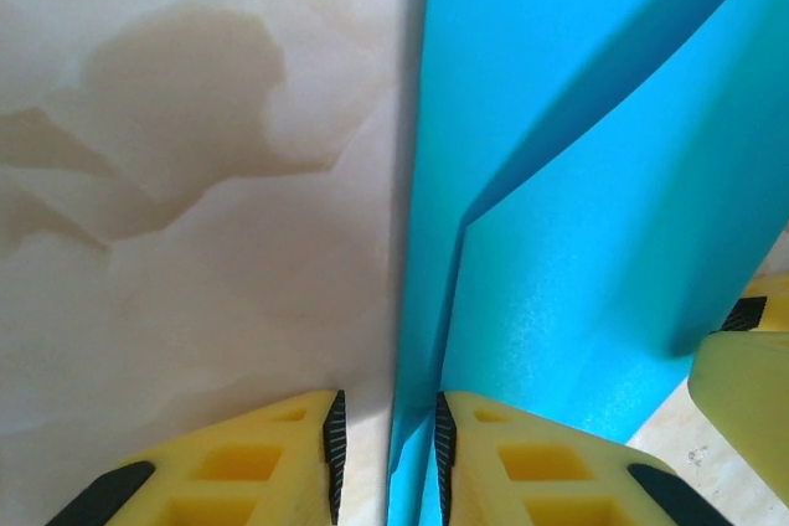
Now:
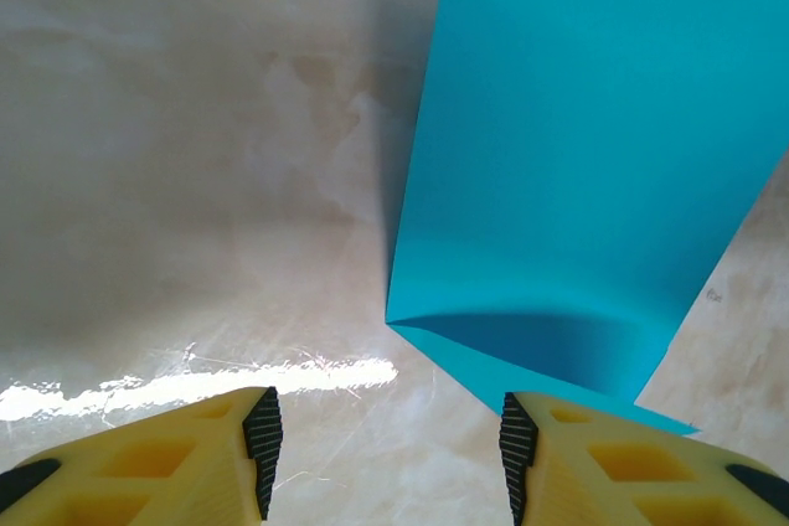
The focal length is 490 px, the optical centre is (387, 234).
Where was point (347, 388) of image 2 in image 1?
out of view
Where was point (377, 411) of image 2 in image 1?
out of view
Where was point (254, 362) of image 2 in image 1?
out of view
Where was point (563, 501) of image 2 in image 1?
on the gripper
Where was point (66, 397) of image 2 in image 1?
out of view
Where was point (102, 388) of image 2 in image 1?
out of view
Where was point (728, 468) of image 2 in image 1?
on the gripper
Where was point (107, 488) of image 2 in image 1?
on the gripper
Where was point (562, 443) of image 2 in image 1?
on the gripper
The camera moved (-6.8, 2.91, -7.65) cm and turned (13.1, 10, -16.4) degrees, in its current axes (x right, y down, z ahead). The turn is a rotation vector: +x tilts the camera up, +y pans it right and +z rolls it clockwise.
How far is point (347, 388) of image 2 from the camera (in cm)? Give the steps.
In image 1: out of view, so can't triangulate
Estimated depth ≈ 14.0 cm
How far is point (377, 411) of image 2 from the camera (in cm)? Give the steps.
In image 1: out of view, so can't triangulate
Estimated depth ≈ 14.7 cm
